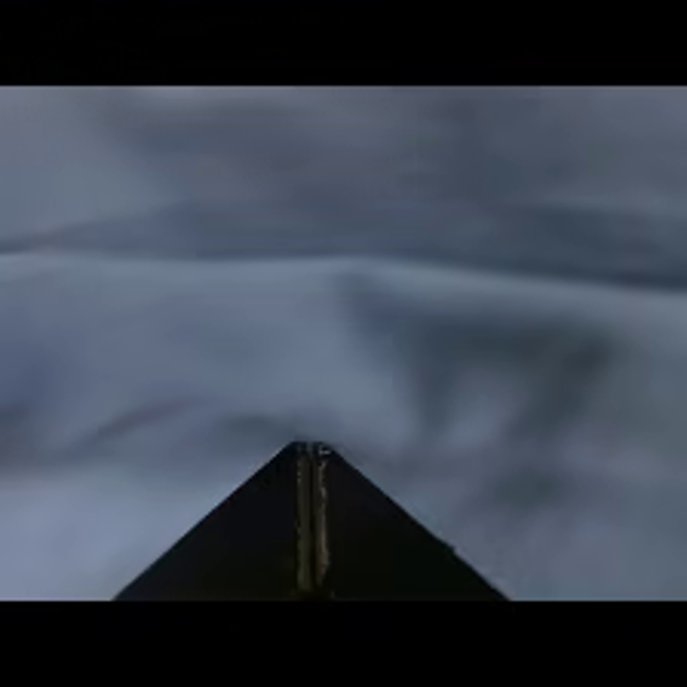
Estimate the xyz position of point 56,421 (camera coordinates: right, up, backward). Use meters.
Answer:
(-0.066, -0.017, -0.184)

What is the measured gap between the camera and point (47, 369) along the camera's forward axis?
0.593ft

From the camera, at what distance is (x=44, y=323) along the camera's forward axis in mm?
179

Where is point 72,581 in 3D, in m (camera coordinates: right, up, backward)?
(-0.064, -0.059, -0.191)

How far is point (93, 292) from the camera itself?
0.604 ft

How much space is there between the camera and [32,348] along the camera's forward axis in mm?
178

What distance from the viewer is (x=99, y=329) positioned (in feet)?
0.61

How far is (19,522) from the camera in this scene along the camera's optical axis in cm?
18.2

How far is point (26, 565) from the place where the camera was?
18.5cm

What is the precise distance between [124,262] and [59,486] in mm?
59

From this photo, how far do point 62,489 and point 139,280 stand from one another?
0.06m

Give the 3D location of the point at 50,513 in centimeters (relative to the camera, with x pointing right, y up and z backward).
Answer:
(-6.8, -4.0, -18.6)

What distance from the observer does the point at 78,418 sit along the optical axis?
18.7 centimetres

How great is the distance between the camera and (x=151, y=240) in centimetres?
19.1
